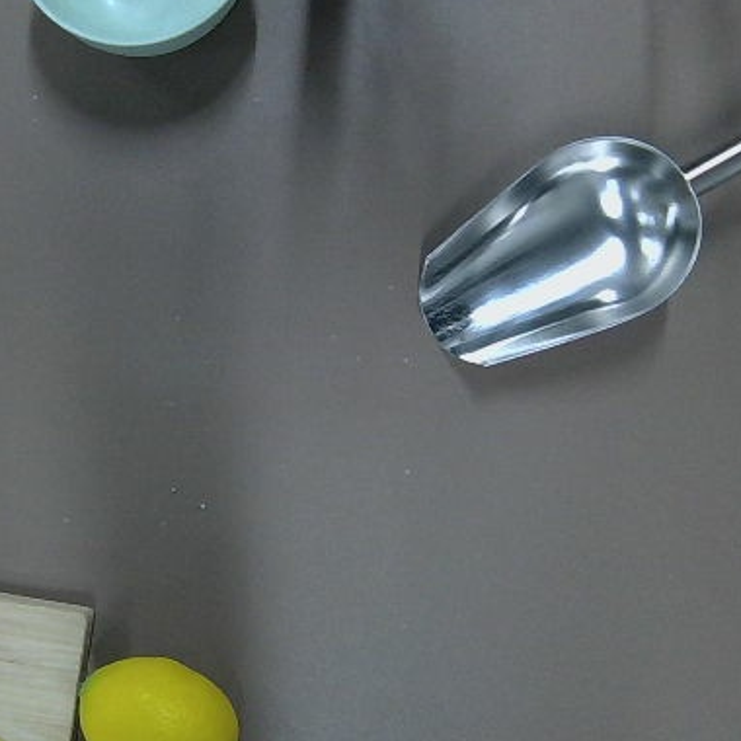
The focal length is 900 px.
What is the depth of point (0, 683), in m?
0.50
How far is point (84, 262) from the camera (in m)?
0.53
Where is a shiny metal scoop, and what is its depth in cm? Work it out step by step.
Location: (589, 242)
Opposite edges: (609, 137), (680, 281)
Span in pixels = √((680 - 609)² + (281 - 137)²) = 161 px
True span ≈ 8.4 cm
Depth = focal length × true span / span in pixels = 900 × 8.4 / 161 = 47.0 cm
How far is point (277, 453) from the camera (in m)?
0.52
